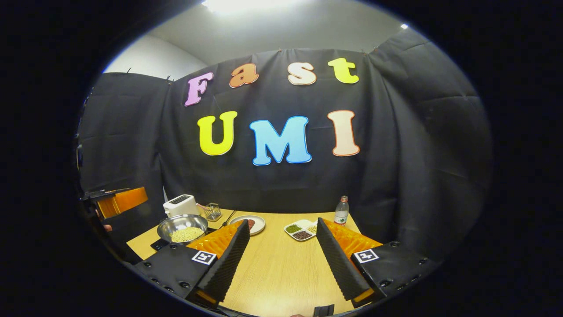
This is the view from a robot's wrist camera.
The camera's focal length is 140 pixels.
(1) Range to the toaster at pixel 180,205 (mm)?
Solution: 631 millimeters
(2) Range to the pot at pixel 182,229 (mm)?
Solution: 497 millimeters
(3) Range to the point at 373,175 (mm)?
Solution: 733 millimeters
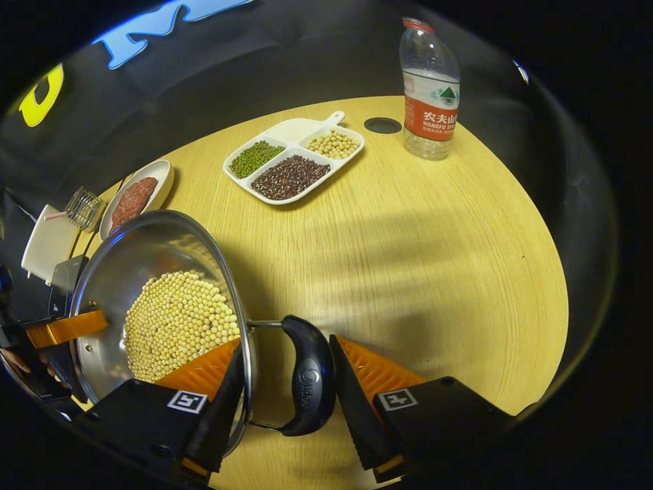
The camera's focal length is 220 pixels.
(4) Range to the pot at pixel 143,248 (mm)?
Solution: 158 millimeters
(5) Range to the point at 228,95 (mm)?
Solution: 294 millimeters
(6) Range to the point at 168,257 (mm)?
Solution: 170 millimeters
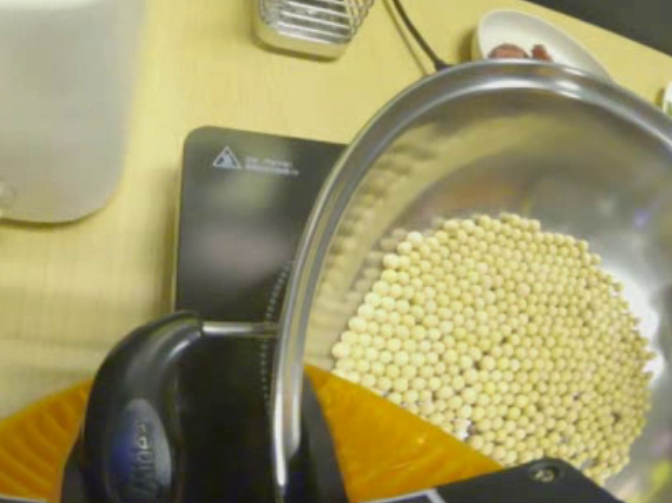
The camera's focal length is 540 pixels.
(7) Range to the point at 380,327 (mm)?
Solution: 202 millimeters
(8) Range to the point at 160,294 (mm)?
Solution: 259 millimeters
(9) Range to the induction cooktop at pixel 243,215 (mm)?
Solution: 238 millimeters
